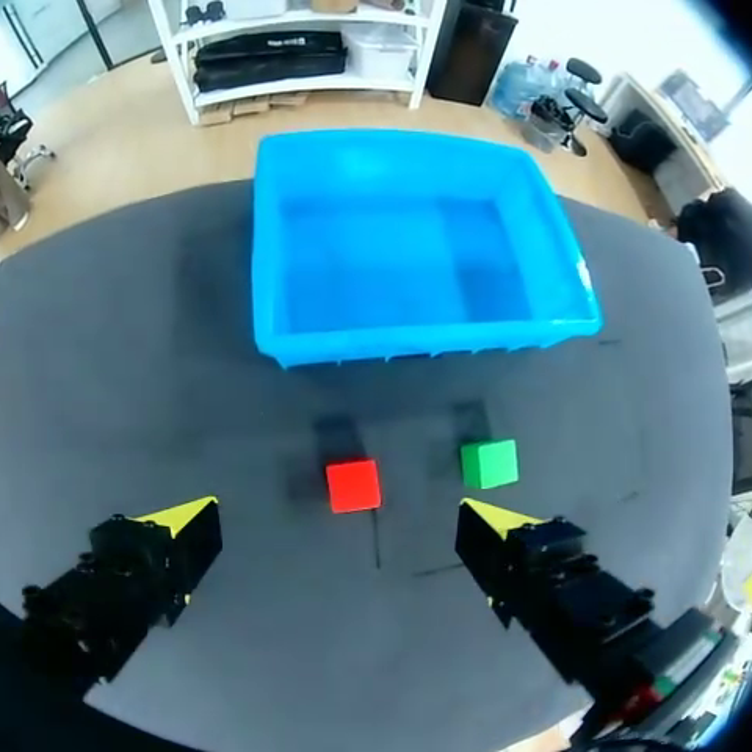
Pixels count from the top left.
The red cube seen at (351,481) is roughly 0.03 meters across.
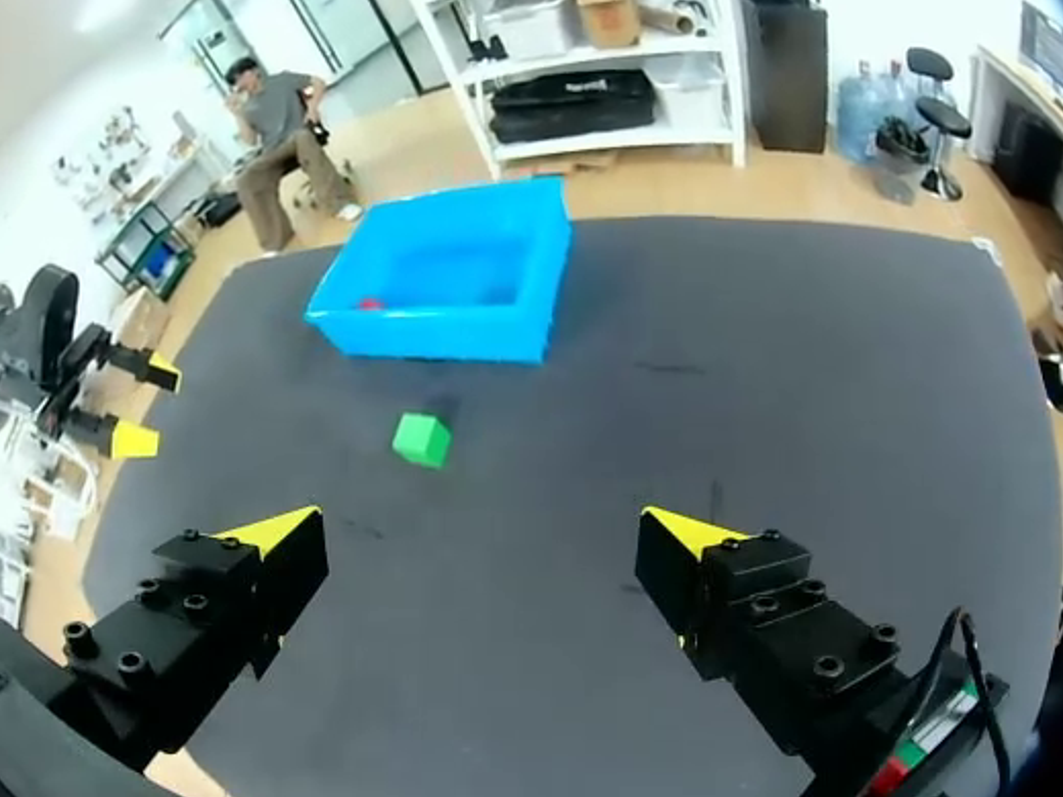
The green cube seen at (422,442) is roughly 0.04 meters across.
